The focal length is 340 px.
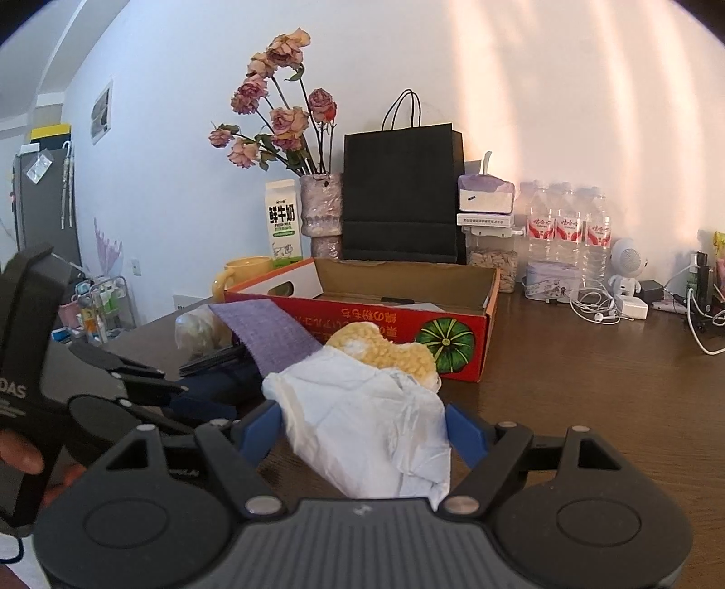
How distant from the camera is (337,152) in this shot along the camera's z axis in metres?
0.79

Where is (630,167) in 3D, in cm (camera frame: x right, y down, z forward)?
(56.6, -34.0, 48.8)

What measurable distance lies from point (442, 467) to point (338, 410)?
0.157ft

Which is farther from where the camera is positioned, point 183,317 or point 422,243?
point 422,243

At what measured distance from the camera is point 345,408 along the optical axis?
13.3 centimetres

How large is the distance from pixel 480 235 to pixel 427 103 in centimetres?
36.2

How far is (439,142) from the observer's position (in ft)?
1.86

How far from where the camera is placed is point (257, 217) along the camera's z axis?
992 mm

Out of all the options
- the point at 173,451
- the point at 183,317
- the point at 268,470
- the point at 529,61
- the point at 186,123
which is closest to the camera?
the point at 173,451

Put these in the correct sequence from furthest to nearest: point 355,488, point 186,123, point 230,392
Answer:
point 186,123
point 230,392
point 355,488

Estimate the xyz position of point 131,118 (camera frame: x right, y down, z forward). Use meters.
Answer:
(-1.205, -1.081, 1.179)

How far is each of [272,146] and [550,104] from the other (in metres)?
0.66

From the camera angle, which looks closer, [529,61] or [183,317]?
[183,317]

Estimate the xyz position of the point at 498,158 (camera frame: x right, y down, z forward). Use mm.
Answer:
(292, -369, 628)

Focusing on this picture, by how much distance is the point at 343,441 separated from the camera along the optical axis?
0.13 meters

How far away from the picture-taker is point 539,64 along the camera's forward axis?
492mm

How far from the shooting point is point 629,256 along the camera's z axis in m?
0.51

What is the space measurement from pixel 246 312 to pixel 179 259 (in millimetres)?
1189

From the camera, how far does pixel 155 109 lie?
1074 mm

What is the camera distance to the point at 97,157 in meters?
1.46

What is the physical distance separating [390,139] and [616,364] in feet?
1.91

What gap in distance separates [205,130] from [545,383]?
1279mm

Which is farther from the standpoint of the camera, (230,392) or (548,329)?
(548,329)
